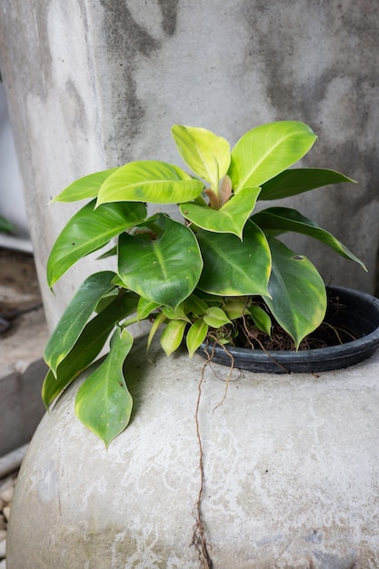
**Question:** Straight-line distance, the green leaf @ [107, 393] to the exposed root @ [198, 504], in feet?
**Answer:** Straight line: 0.8 feet.

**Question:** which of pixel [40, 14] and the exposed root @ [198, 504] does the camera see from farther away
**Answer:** Pixel [40, 14] is the more distant one.

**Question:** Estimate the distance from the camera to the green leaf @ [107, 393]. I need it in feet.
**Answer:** 5.0 feet from the camera.

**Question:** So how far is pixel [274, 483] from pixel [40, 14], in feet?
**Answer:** About 3.3 feet.

